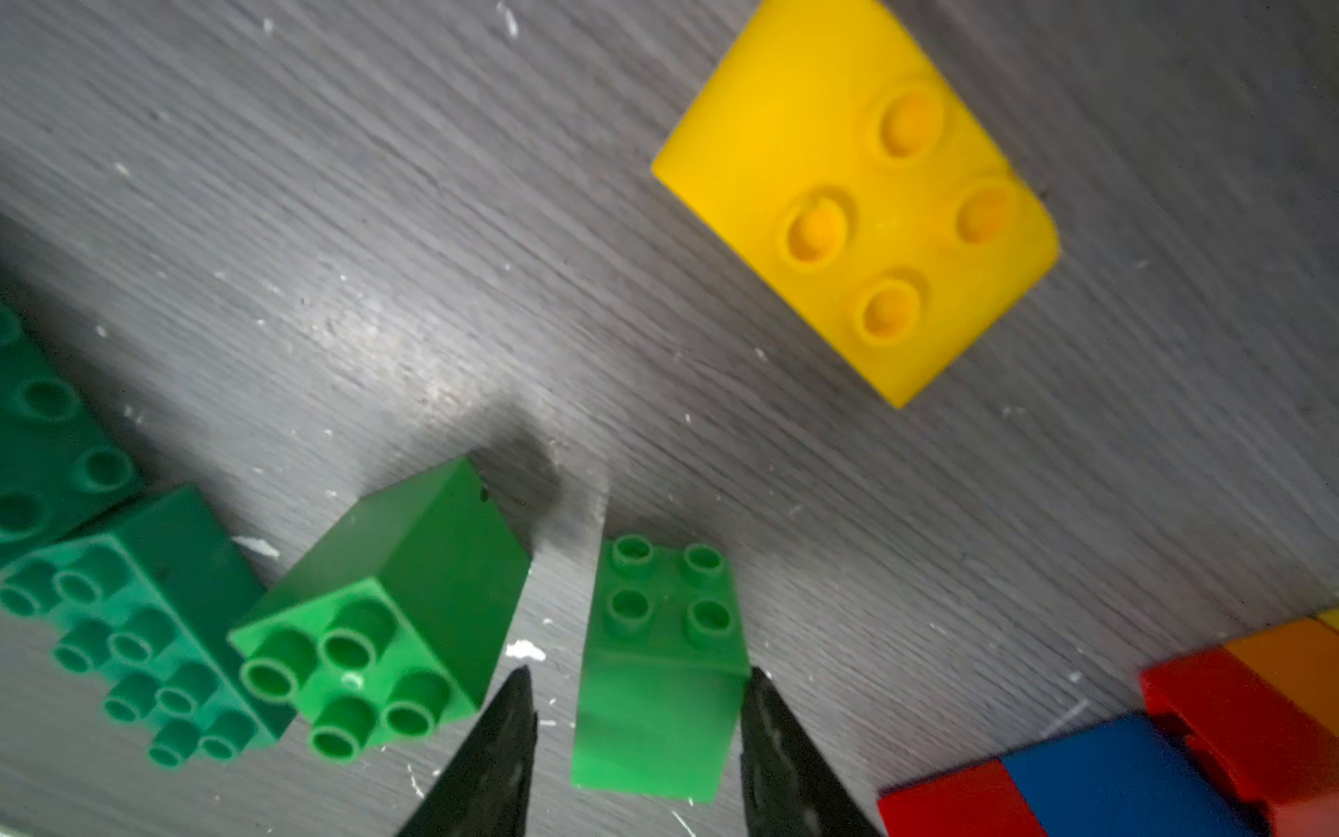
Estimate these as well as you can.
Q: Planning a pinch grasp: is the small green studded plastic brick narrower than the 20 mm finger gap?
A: Nope
